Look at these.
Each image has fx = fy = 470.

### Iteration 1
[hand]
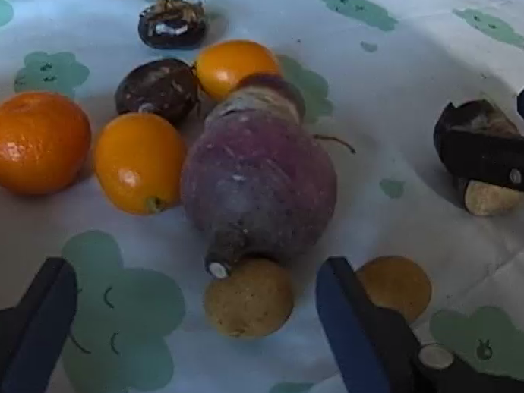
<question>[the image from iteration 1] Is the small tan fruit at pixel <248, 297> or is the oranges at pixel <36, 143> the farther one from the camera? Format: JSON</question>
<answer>{"value": "oranges"}</answer>

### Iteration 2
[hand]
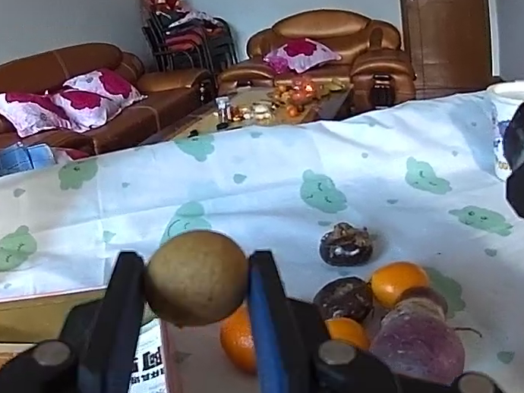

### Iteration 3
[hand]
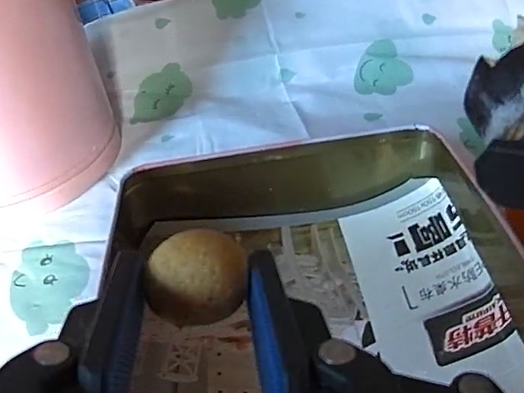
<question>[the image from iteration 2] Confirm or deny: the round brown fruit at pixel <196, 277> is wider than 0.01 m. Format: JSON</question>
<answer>{"value": true}</answer>
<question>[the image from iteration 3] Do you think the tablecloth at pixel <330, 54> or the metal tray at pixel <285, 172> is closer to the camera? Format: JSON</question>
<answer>{"value": "metal tray"}</answer>
